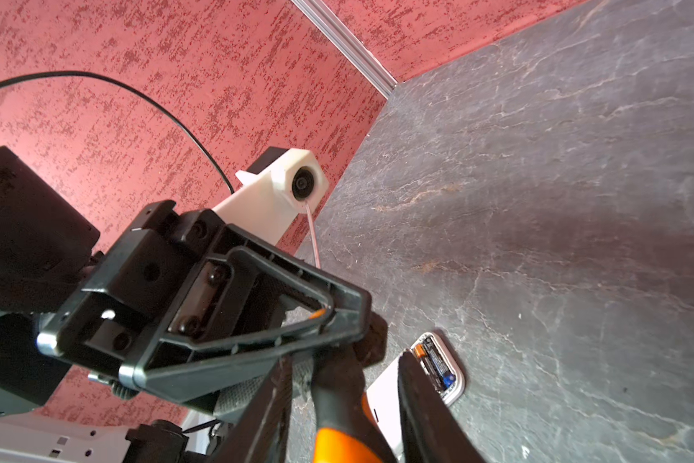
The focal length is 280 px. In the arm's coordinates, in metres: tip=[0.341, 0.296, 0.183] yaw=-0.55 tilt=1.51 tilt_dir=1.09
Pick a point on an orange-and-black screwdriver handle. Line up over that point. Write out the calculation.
Orange-and-black screwdriver handle: at (349, 443)
Going straight down, the gripper lands at: (337, 370)
Offset right in the image ≈ 0.008 m
Offset up in the image ≈ -0.022 m
Image right, in the arm's axes = (cos(yaw), sin(yaw)) = (cos(-0.55), sin(-0.55)) = (0.853, -0.523)
Image up, in the arm's axes = (-sin(yaw), cos(yaw)) = (0.523, 0.853)
Move = offset right × image right + offset up × image up = 0.008 × (0.853, -0.523) + (-0.022) × (0.523, 0.853) = (-0.005, -0.023) m
New position = tip + move = (0.341, 0.296) + (-0.005, -0.023) = (0.336, 0.273) m
Length of the move = √((-0.005)² + (-0.023)²) = 0.024 m
Already lined up (within 0.02 m)? 0.024 ≥ 0.02, so no
